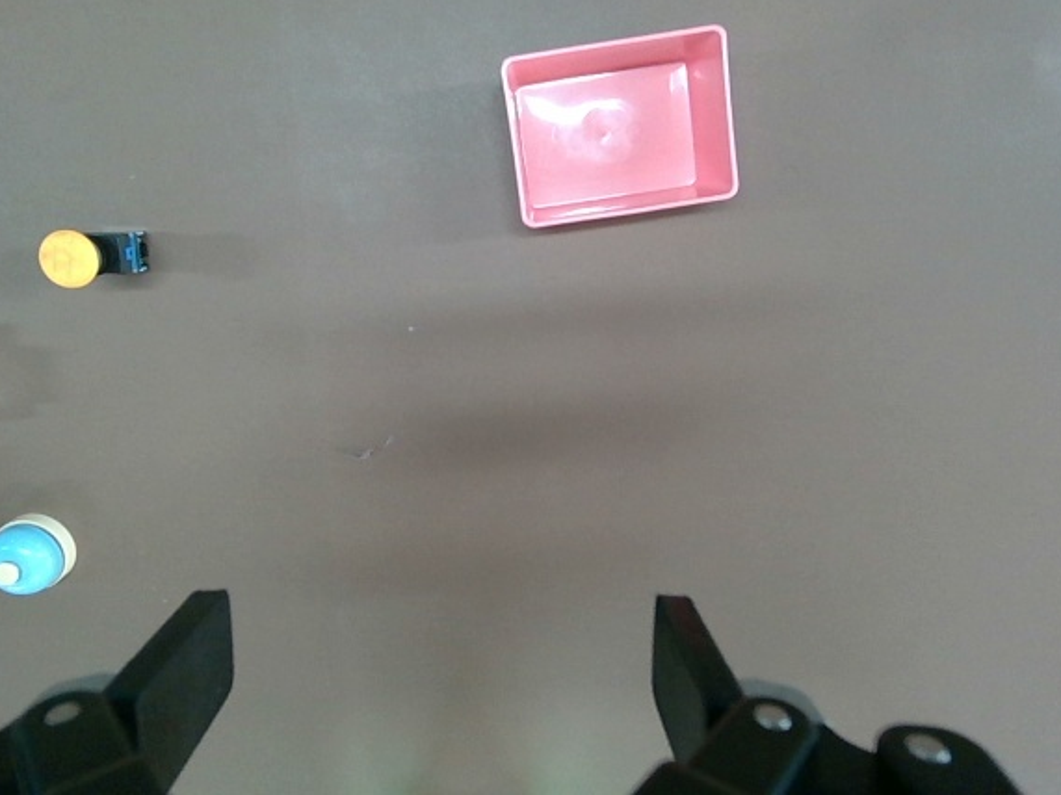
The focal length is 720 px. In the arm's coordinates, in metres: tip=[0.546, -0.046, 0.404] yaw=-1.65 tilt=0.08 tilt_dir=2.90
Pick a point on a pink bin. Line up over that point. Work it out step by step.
Pink bin: at (623, 121)
Spot straight below the gripper: (484, 329)
Gap right in the picture ≈ 0.105 m
Gap up in the picture ≈ 0.155 m
Picture right, in the arm's axes = (cos(yaw), sin(yaw)) = (cos(-1.65), sin(-1.65)) = (-0.079, -0.997)
Picture up, in the arm's axes = (-sin(yaw), cos(yaw)) = (0.997, -0.079)
Move = gap right × picture right + gap up × picture up = 0.105 × (-0.079, -0.997) + 0.155 × (0.997, -0.079) = (0.146, -0.117) m
Target = tip + move = (0.546, -0.046) + (0.146, -0.117) = (0.692, -0.163) m
Length of the move = √(0.146² + (-0.117)²) = 0.187 m
Lined up to begin with (within 0.02 m)? 0.187 ≥ 0.02, so no
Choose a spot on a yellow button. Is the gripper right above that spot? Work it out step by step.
Yellow button: at (69, 257)
Spot straight below the gripper: (484, 329)
Gap right in the picture ≈ -0.273 m
Gap up in the picture ≈ 0.065 m
Picture right, in the arm's axes = (cos(yaw), sin(yaw)) = (cos(-1.65), sin(-1.65)) = (-0.079, -0.997)
Picture up, in the arm's axes = (-sin(yaw), cos(yaw)) = (0.997, -0.079)
Move = gap right × picture right + gap up × picture up = -0.273 × (-0.079, -0.997) + 0.065 × (0.997, -0.079) = (0.086, 0.267) m
Target = tip + move = (0.546, -0.046) + (0.086, 0.267) = (0.632, 0.221) m
Length of the move = √(0.086² + 0.267²) = 0.281 m
Lined up (within 0.02 m)? 0.281 ≥ 0.02, so no
